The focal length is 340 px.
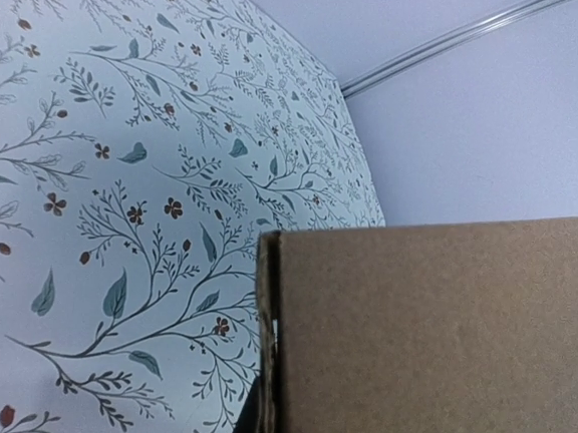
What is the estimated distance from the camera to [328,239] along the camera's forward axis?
63 mm

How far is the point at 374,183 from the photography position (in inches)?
31.13

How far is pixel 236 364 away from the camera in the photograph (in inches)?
9.58

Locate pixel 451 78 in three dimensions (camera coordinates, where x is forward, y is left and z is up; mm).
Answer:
(712, -389, 328)

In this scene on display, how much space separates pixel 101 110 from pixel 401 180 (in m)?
0.670

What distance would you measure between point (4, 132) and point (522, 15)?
0.976m

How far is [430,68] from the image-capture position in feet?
2.440

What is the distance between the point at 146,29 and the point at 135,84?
7.8 centimetres

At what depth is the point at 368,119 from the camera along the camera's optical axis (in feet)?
2.702

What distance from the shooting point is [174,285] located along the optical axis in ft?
0.732

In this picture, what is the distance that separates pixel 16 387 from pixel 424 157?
78.8cm

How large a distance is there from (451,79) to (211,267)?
735 millimetres

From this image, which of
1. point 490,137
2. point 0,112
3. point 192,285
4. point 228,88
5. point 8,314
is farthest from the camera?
point 490,137

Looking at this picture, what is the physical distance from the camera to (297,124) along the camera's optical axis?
1.623ft

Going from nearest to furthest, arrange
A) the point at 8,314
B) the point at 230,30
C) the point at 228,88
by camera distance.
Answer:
the point at 8,314 → the point at 228,88 → the point at 230,30

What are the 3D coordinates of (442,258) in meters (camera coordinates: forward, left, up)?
(0.060, -0.029, -0.008)

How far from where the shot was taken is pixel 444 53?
72.8 cm

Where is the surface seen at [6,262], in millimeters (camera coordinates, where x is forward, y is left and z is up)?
(132, 144, -24)

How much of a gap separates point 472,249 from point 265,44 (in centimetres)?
53.0

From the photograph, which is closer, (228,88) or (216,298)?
(216,298)

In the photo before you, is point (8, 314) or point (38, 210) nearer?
point (8, 314)

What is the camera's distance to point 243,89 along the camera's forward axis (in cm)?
39.5

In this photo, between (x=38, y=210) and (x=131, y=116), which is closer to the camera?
(x=38, y=210)
